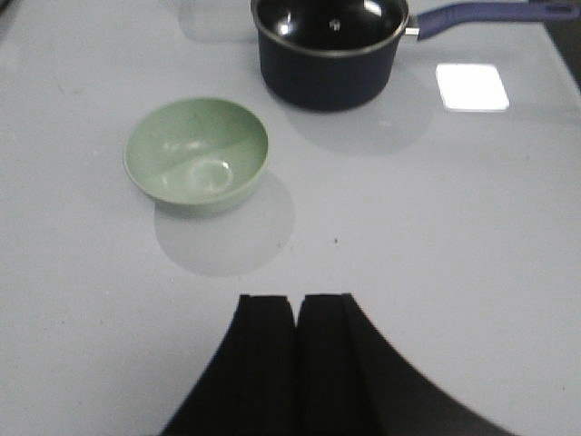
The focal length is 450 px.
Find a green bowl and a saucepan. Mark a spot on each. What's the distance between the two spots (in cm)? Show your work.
Green bowl: pixel (196, 154), depth ≈ 49.0 cm
Saucepan: pixel (333, 63), depth ≈ 45.7 cm
Difference in the image plane ≈ 17.2 cm
Depth difference = 49.0 − 45.7 = 3.3 cm
Total distance = √(difference in the image plane² + depth difference²) = √(17.2² + 3.3²) = 17.5 cm
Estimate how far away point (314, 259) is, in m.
0.42
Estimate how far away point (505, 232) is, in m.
0.44
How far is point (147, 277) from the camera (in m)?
0.41
